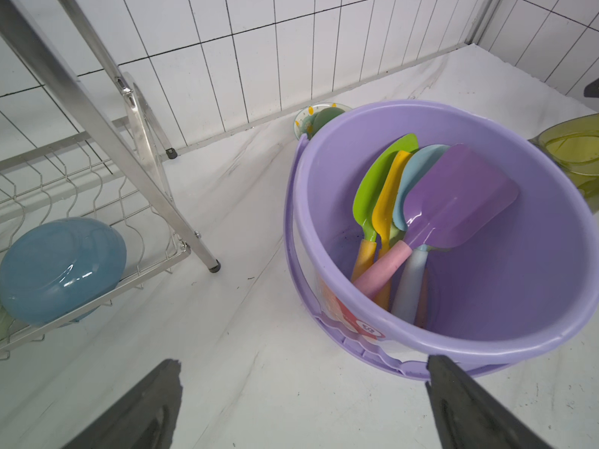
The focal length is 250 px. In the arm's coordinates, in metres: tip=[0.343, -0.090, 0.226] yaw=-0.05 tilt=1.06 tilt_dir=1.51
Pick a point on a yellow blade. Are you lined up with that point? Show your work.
Yellow blade: pixel (382, 218)
Spot straight below the gripper: (292, 393)
Offset right in the image ≈ 0.092 m
Offset up in the image ≈ 0.141 m
Image right, in the arm's axes = (cos(yaw), sin(yaw)) = (cos(-0.05), sin(-0.05)) = (0.999, -0.050)
Image up, in the arm's axes = (-sin(yaw), cos(yaw)) = (0.050, 0.999)
Move = offset right · image right + offset up · image up = 0.092 · (0.999, -0.050) + 0.141 · (0.050, 0.999) = (0.099, 0.136) m
Target = tip + move = (0.343, -0.090) + (0.099, 0.136) = (0.442, 0.046) m
Distance to move = √(0.099² + 0.136²) = 0.168 m
Lined up (within 0.02 m)? 0.168 ≥ 0.02, so no
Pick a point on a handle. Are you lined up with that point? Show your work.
Handle: pixel (404, 308)
Spot straight below the gripper: (292, 393)
Offset right in the image ≈ 0.113 m
Offset up in the image ≈ 0.066 m
Image right, in the arm's axes = (cos(yaw), sin(yaw)) = (cos(-0.05), sin(-0.05)) = (0.999, -0.050)
Image up, in the arm's axes = (-sin(yaw), cos(yaw)) = (0.050, 0.999)
Move = offset right · image right + offset up · image up = 0.113 · (0.999, -0.050) + 0.066 · (0.050, 0.999) = (0.116, 0.060) m
Target = tip + move = (0.343, -0.090) + (0.116, 0.060) = (0.459, -0.030) m
Distance to move = √(0.116² + 0.060²) = 0.131 m
Lined up (within 0.02 m)? 0.131 ≥ 0.02, so no
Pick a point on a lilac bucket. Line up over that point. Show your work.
Lilac bucket: pixel (518, 287)
Spot straight below the gripper: (292, 393)
Offset right in the image ≈ 0.173 m
Offset up in the image ≈ 0.060 m
Image right, in the arm's axes = (cos(yaw), sin(yaw)) = (cos(-0.05), sin(-0.05)) = (0.999, -0.050)
Image up, in the arm's axes = (-sin(yaw), cos(yaw)) = (0.050, 0.999)
Move = offset right · image right + offset up · image up = 0.173 · (0.999, -0.050) + 0.060 · (0.050, 0.999) = (0.176, 0.051) m
Target = tip + move = (0.343, -0.090) + (0.176, 0.051) = (0.519, -0.039) m
Distance to move = √(0.176² + 0.051²) = 0.183 m
Lined up to begin with (within 0.02 m)? 0.183 ≥ 0.02, so no
